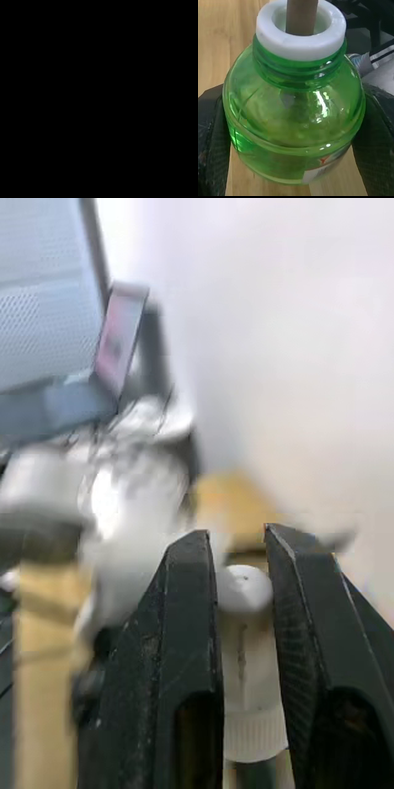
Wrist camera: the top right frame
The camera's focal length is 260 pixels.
<question>What's the actual width across the small green plastic liquid bottle at (293, 107)? Tell me briefly.</question>
<answer>Best guess: 4.1 cm.</answer>
